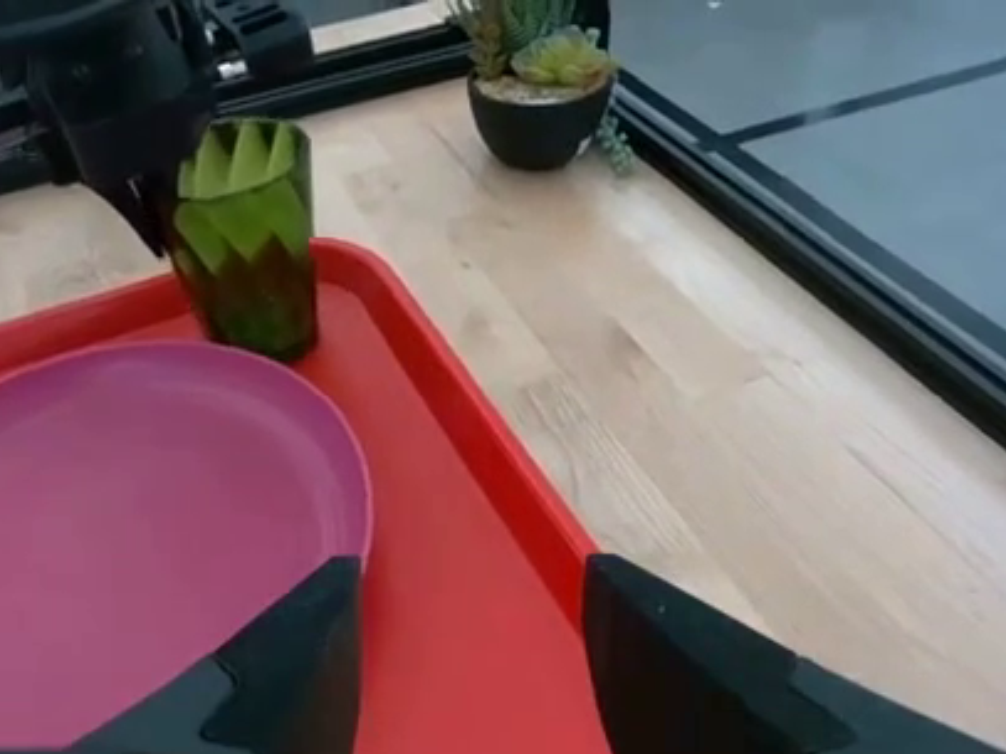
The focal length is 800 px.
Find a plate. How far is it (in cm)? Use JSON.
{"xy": [117, 503], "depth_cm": 39.2}
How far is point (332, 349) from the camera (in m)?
0.466
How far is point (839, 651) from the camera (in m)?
0.316
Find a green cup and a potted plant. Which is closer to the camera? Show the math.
Green cup: pixel (243, 196), depth ~ 37.5 cm
Potted plant: pixel (540, 85), depth ~ 53.8 cm
Comparison: 37.5 < 53.8
Closer: green cup
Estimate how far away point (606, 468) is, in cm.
39.2
